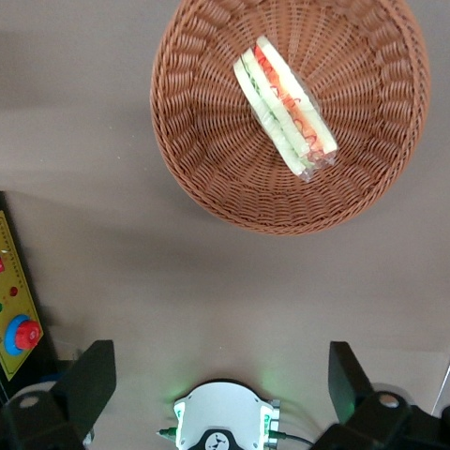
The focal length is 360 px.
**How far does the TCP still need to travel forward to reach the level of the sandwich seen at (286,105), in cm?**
20.9 cm.

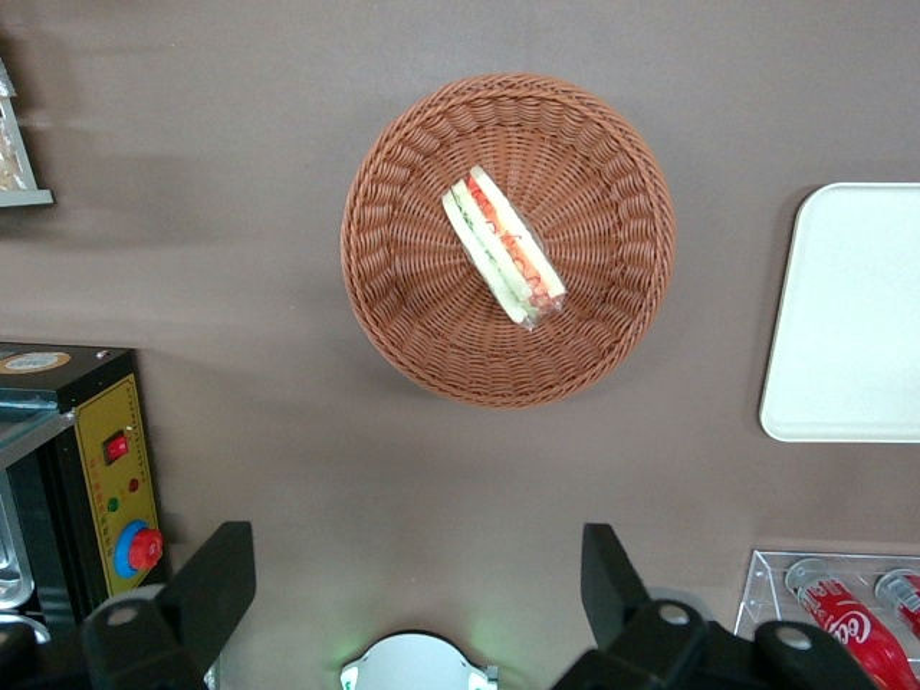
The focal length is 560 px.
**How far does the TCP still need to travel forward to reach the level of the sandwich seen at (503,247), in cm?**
30.6 cm.

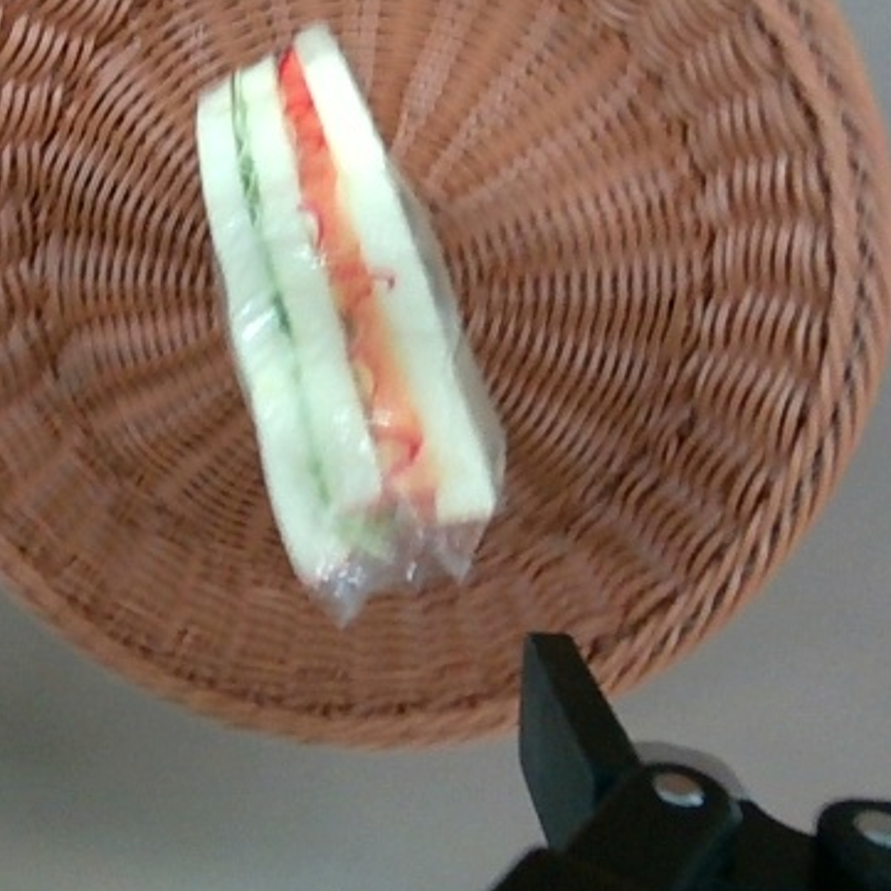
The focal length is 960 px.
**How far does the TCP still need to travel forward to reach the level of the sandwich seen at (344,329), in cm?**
7.1 cm.

